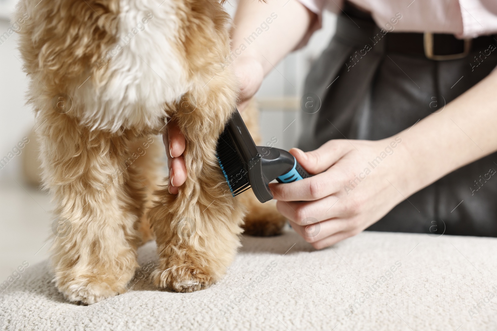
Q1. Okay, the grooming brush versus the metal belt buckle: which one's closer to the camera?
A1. The grooming brush.

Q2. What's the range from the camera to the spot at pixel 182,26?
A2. About 317 millimetres.

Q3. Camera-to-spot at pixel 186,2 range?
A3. About 317 millimetres.

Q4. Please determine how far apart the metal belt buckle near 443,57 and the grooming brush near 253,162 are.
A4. About 309 millimetres.

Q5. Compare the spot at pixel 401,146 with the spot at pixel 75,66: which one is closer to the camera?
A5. The spot at pixel 75,66.

